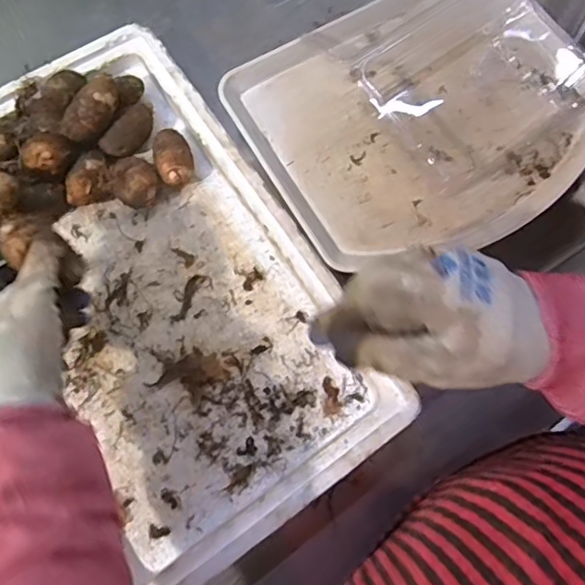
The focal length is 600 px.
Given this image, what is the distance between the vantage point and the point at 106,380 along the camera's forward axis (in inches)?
21.18

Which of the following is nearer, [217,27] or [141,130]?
[141,130]

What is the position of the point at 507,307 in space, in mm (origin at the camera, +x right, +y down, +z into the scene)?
(115, 5, 326)

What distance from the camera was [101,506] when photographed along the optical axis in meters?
0.394

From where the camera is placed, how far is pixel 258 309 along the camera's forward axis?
0.558m

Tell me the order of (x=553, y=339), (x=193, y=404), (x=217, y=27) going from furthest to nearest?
1. (x=217, y=27)
2. (x=193, y=404)
3. (x=553, y=339)

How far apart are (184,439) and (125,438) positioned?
4.9 centimetres

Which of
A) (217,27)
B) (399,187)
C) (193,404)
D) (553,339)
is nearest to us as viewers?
(553,339)

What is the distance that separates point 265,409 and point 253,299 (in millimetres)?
98

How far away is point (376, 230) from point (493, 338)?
171 millimetres

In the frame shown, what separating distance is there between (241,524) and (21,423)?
198 millimetres

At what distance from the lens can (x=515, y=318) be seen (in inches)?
12.82

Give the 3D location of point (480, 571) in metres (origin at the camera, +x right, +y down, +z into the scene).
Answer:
(0.080, 0.116, 0.276)

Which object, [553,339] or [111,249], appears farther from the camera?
[111,249]

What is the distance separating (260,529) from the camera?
1.599 feet

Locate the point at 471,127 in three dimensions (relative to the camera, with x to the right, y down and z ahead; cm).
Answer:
(15.6, -14.6, 50.6)

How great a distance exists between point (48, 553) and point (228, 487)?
0.188 meters

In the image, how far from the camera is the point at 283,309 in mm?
560

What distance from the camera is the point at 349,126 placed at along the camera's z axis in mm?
492

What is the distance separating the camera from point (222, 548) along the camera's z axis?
488 mm

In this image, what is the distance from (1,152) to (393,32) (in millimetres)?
368

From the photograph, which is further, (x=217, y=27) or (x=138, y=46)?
(x=217, y=27)

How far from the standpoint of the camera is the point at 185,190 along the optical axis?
0.581 m
